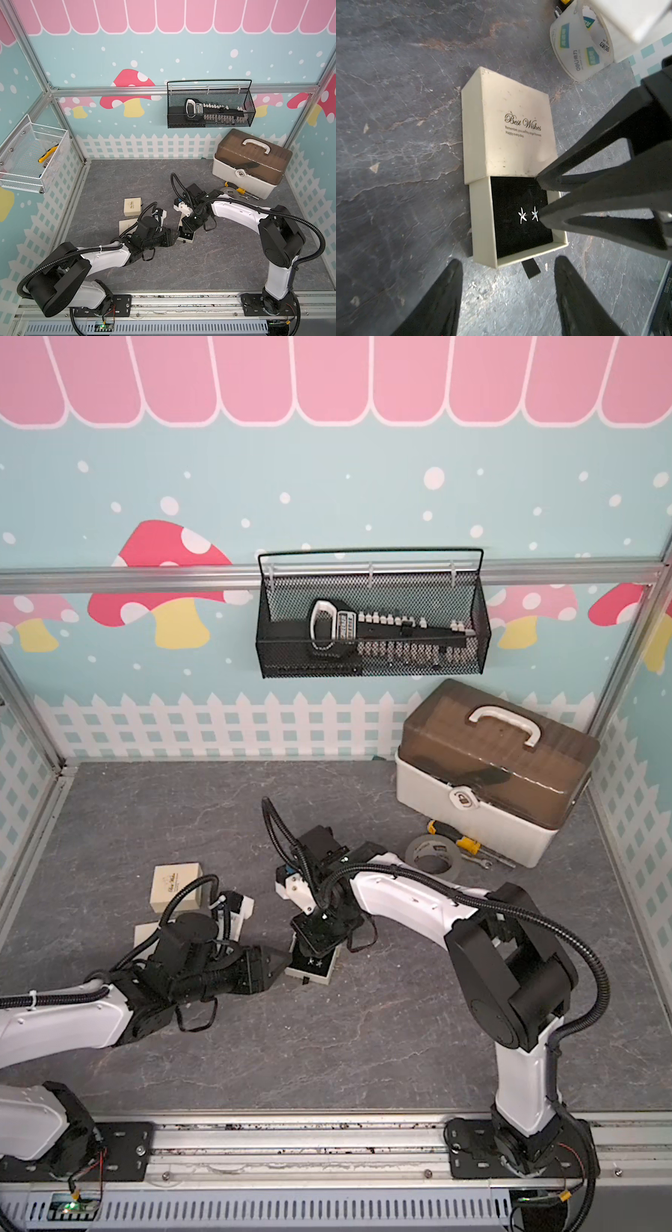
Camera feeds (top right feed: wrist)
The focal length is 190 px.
- You're looking through the wrist camera. How would you move to aim straight at the tape roll at (580, 40)? Give it in inches. Roughly is fine. Leave out the unit. Use signs: + is right and down.
= (+4, -4)
- What distance is the drawer-style jewelry box at (507, 125) from the robot's fingertips? Give it in inches. Roughly is fine. Leave out the unit.
= 4
- How far away from the viewer does the tape roll at (580, 40) sit? Give it in inches. Roughly is fine. Leave out the unit.
= 10
